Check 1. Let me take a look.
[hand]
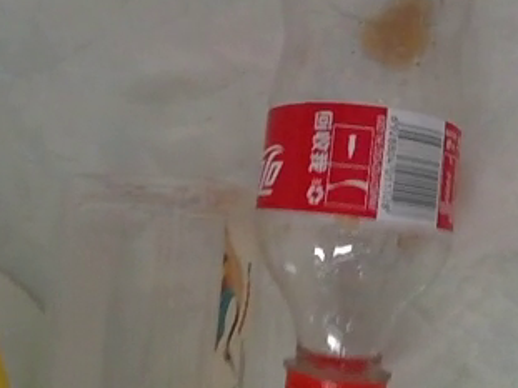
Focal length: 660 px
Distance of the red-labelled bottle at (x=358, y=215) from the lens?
17.9 centimetres

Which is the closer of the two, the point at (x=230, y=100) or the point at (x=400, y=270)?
the point at (x=400, y=270)

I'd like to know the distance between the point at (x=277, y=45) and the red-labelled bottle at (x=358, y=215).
10.5 centimetres

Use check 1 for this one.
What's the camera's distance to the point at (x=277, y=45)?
25.9 centimetres

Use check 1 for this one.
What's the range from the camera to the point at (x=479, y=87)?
22.7 centimetres

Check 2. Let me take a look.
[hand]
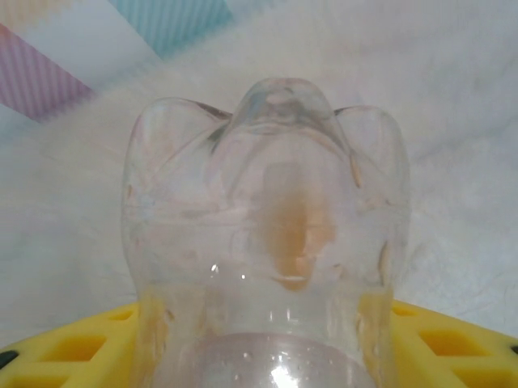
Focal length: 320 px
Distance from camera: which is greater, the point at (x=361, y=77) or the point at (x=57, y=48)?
the point at (x=57, y=48)

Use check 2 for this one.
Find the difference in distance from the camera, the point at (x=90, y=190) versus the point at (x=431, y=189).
10.0 centimetres

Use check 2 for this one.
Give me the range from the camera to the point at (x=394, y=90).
23.3 centimetres

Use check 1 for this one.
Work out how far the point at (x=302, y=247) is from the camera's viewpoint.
19.3 centimetres

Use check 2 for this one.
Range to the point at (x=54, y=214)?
31.4 centimetres

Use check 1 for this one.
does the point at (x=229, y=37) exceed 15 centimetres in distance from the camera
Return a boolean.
true

